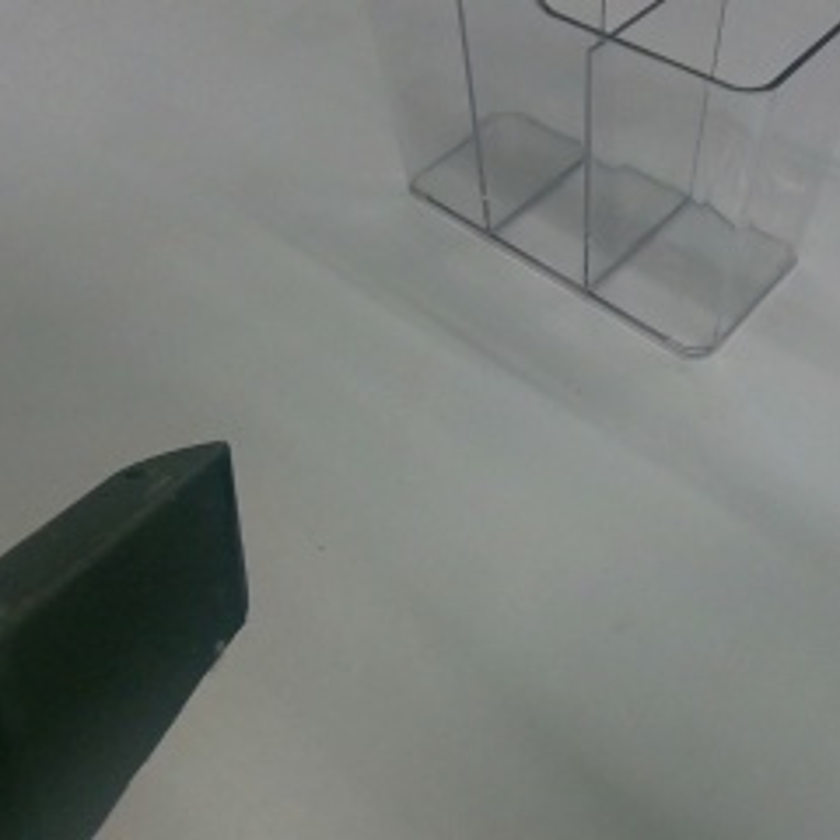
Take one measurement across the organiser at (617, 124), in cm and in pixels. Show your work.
Actual span: about 13.1 cm
Edge pixels: (411, 178), (820, 178)
Span in pixels = 820 - 411 = 409 px
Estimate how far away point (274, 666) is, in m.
0.175
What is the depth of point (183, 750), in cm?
16.5
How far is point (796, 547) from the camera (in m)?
0.187
